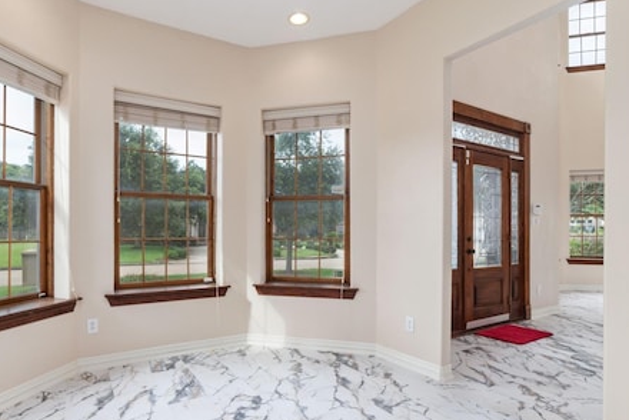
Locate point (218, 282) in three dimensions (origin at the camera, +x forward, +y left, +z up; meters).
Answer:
(3.43, 0.93, -0.69)

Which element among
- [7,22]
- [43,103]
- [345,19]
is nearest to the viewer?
[7,22]

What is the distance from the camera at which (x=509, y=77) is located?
4.82 m

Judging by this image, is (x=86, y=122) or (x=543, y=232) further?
(x=543, y=232)

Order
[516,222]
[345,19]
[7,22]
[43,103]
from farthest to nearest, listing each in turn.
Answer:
1. [516,222]
2. [345,19]
3. [43,103]
4. [7,22]

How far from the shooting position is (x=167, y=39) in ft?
10.5

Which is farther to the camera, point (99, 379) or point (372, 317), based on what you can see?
point (372, 317)

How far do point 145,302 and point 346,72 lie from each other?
8.82 feet

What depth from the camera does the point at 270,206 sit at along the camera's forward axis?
3.64m

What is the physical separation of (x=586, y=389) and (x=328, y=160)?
2596 millimetres

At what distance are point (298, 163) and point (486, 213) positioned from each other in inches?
92.7

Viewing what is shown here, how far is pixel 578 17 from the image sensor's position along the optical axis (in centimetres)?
758

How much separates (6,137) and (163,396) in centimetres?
204

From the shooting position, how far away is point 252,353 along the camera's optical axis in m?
3.26

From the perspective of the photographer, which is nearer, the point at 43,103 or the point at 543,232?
the point at 43,103

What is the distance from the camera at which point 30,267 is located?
247cm

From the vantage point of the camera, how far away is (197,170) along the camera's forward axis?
341cm

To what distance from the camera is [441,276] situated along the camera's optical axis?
2963mm

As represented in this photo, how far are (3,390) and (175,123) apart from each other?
2.34 meters

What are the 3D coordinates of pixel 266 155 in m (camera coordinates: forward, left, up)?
(3.66, 0.49, 0.52)

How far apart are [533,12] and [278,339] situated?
3037 millimetres

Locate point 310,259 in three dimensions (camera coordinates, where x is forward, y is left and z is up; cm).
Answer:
(362, 6, -48)

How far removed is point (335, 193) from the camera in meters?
3.61
